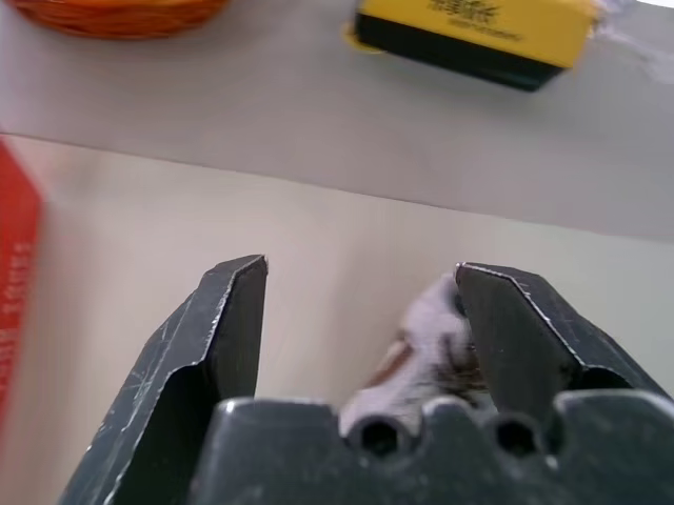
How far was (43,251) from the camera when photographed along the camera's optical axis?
190mm

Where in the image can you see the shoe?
(428, 347)

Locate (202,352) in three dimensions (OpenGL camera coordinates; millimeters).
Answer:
(-19, -15, -61)

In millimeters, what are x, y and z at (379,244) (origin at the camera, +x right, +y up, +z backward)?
(25, 4, -218)

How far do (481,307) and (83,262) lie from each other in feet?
0.59

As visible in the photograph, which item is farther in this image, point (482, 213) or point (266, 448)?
point (482, 213)

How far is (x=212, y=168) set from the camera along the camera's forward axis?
8.88 inches

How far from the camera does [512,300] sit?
7.7 cm

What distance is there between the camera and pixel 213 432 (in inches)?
2.14

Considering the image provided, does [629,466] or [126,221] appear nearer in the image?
[629,466]

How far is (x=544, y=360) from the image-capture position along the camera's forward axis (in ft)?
0.22

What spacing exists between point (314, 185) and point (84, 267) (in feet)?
0.39

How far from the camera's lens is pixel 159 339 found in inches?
2.54

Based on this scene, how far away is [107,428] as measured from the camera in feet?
0.18

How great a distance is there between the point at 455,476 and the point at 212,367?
3.6 centimetres

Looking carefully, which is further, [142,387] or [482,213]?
[482,213]

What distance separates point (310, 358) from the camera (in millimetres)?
180

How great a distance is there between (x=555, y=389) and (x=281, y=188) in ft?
0.59
